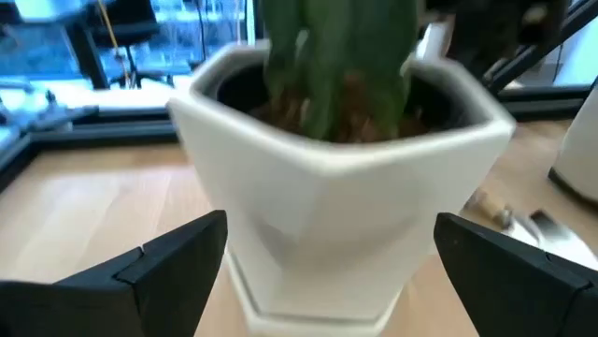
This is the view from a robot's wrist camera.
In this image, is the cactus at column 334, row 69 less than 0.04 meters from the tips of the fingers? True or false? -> false
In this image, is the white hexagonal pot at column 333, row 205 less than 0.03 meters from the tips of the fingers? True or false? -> true
